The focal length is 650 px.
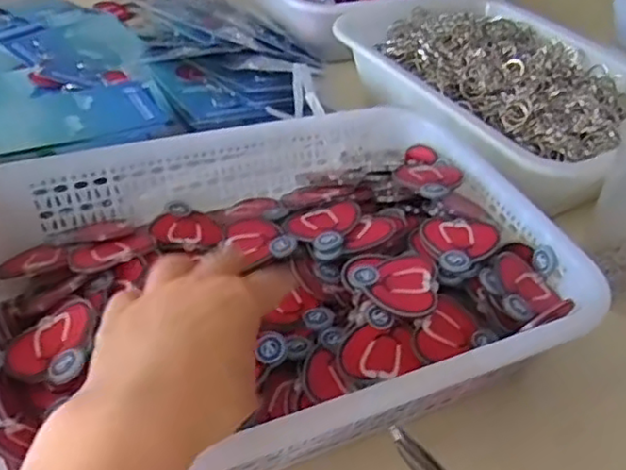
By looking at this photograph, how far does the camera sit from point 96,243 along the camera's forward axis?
0.432 meters

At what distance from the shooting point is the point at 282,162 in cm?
52.3

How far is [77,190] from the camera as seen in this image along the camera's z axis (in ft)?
1.542

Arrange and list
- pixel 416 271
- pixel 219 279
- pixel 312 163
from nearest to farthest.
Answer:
1. pixel 219 279
2. pixel 416 271
3. pixel 312 163

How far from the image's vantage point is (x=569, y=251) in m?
0.407

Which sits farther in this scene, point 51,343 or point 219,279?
point 51,343

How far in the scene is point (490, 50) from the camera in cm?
65.8

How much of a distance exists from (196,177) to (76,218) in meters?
0.087

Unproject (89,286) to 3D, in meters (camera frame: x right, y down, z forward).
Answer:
(-0.132, 0.031, 0.406)

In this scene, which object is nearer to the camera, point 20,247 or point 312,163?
point 20,247

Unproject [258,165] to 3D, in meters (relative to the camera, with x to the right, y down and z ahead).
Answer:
(-0.041, -0.053, 0.516)

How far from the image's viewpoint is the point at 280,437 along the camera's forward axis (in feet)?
1.103

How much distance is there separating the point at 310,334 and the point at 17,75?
0.462 metres

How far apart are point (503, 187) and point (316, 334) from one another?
0.581 feet

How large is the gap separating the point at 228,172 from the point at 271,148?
39 millimetres

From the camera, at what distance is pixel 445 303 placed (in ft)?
1.252

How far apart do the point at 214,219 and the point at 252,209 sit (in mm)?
35

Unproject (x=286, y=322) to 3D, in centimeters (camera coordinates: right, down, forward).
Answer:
(-1.6, 5.3, 39.9)

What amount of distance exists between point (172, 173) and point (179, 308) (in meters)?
0.226

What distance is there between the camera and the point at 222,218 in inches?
18.92

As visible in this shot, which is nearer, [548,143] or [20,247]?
[20,247]

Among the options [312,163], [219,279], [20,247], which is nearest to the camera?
[219,279]

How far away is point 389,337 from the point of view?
1.210ft
